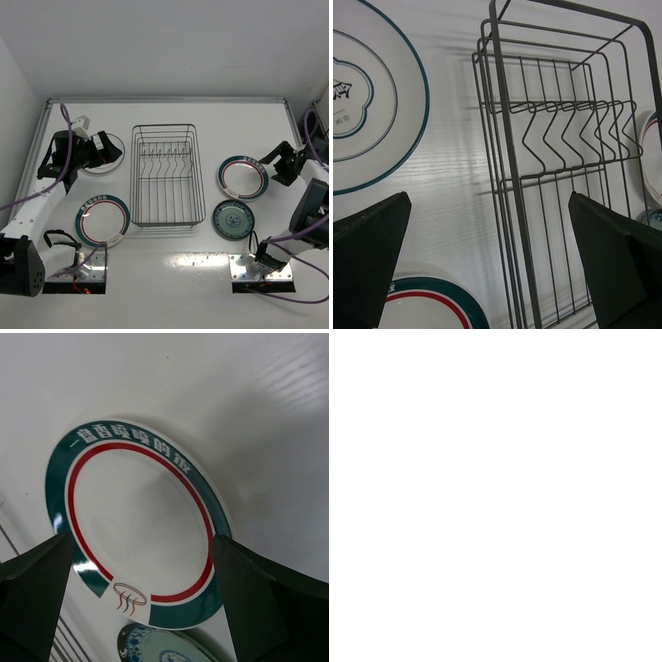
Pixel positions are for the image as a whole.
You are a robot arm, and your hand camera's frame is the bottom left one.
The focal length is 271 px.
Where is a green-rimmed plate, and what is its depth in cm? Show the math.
Pixel: (137, 532)
Endpoints: (91, 422), (192, 626)
Apparent span = √((192 - 91)² + (626 - 422)²) = 228 px
True span ≈ 19.5 cm
Depth = focal length × true span / apparent span = 271 × 19.5 / 228 = 23.2 cm
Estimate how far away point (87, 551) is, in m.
0.302
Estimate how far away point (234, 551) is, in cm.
11.3
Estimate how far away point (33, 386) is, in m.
0.260
